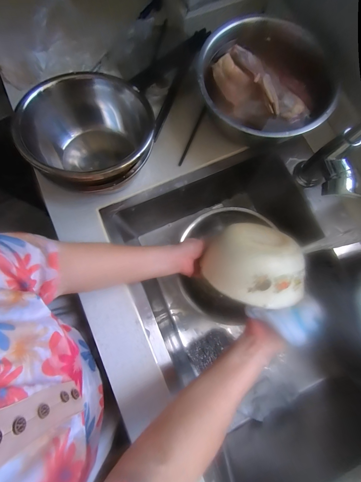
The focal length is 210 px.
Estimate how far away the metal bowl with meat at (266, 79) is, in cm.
40.5
